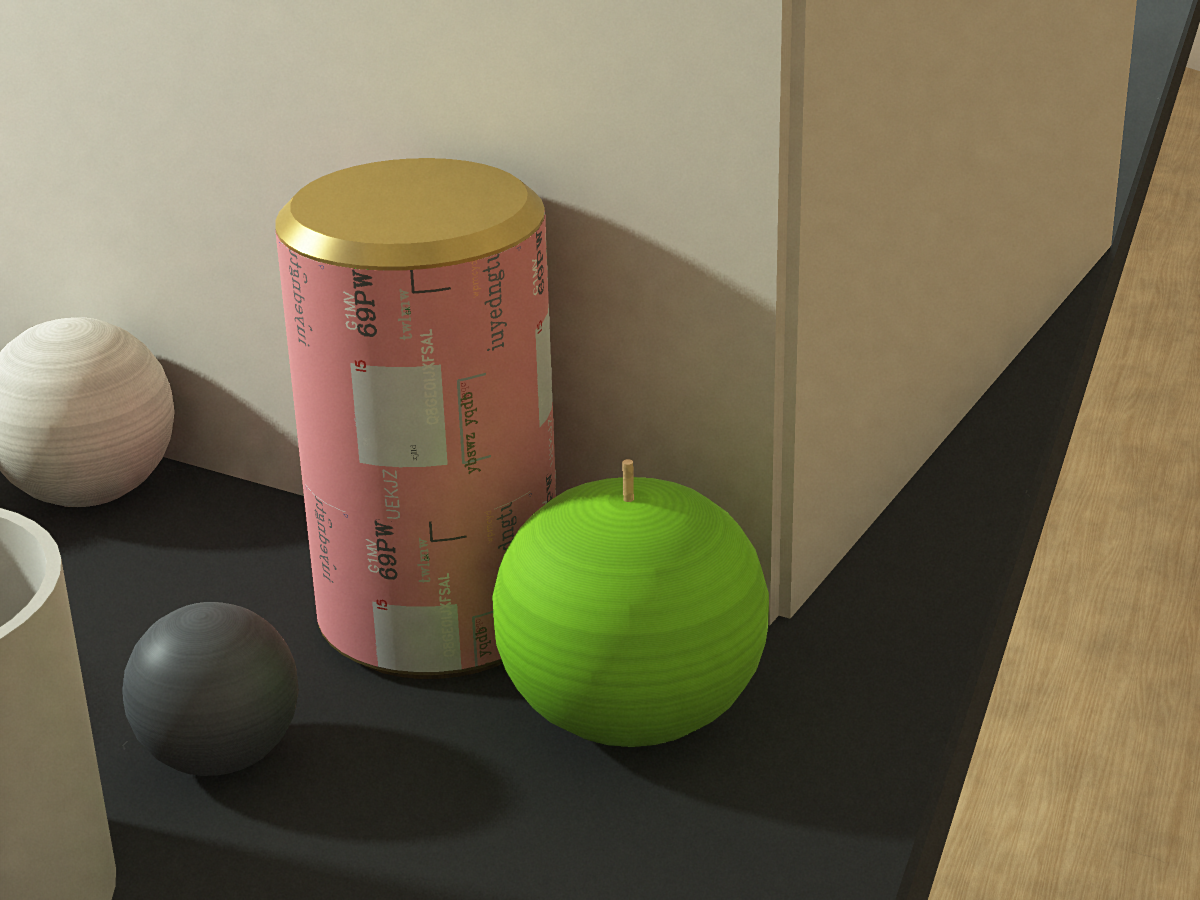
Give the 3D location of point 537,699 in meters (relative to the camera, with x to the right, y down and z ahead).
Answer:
(-0.015, 0.059, 0.474)

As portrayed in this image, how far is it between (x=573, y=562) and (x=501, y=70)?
130 mm

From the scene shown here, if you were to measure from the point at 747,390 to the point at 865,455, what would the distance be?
2.78 inches

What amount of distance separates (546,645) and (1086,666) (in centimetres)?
144.2

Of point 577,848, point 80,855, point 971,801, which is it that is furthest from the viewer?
point 971,801

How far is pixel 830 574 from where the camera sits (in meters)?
0.56

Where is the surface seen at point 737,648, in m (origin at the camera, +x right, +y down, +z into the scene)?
(0.032, 0.047, 0.468)

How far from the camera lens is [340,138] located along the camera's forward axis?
21.24 inches

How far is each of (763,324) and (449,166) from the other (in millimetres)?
90

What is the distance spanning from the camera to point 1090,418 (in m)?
2.25

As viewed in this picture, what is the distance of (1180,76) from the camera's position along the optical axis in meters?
1.01

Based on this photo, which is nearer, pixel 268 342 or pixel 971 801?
pixel 268 342

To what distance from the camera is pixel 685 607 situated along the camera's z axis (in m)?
0.46

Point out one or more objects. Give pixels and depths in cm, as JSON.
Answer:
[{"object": "ball", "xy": [81, 412], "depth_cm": 57.1}]

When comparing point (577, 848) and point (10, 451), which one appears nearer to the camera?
point (577, 848)

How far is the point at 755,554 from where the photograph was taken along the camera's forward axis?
48.5 centimetres

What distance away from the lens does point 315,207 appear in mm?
484

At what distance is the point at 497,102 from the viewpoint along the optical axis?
1.669ft
